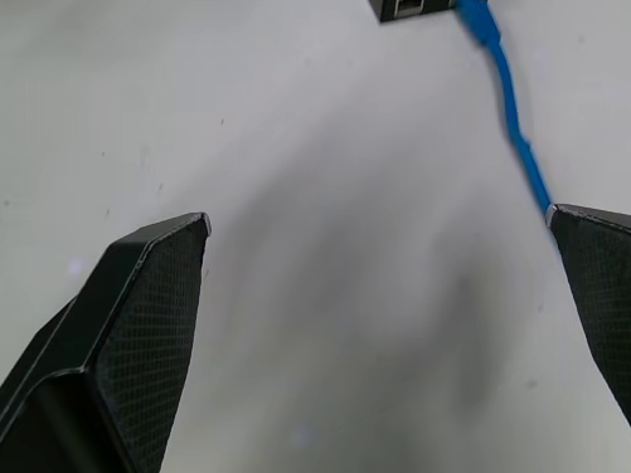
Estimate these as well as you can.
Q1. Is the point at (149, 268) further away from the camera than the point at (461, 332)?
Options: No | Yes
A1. No

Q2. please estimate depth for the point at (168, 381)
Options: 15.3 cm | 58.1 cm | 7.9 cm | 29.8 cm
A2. 7.9 cm

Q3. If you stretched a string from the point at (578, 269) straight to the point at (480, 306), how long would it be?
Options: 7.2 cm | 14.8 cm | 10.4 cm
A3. 7.2 cm

